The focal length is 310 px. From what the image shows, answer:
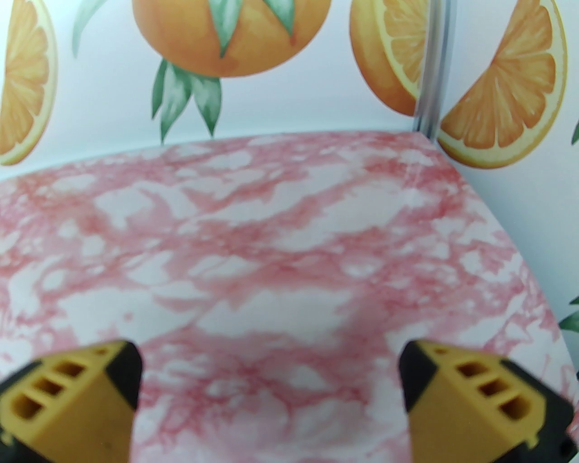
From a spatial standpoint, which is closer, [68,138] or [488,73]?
[488,73]

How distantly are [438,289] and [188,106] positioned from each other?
1.273 feet

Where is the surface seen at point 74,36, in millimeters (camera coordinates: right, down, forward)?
(-285, -264, 295)

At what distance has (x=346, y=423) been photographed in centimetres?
14.7

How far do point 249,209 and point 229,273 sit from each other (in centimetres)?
7.8

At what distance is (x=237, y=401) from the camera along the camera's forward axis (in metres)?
0.162

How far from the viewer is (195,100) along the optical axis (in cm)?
40.0

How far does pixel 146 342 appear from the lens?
0.626 ft

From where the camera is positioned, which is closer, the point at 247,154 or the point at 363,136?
the point at 247,154

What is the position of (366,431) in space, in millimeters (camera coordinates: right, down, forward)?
(58, 130, 141)

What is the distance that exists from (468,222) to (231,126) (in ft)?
1.130

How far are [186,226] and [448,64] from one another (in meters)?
0.433

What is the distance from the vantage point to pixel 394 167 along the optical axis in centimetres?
34.7

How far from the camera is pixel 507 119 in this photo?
264 mm

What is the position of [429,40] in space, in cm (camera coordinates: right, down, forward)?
(24.1, -27.3, 34.7)

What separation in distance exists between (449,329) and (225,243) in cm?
20.0

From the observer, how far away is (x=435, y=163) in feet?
1.177

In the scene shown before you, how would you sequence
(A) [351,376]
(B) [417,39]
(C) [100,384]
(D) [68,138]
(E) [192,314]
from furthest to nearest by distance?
(D) [68,138] → (B) [417,39] → (E) [192,314] → (A) [351,376] → (C) [100,384]

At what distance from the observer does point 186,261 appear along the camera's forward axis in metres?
0.248

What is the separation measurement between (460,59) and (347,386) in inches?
17.30

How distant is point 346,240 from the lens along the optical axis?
26.0 centimetres

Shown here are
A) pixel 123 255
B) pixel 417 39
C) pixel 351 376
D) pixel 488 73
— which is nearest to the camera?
pixel 351 376

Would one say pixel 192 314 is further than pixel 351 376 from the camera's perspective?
Yes
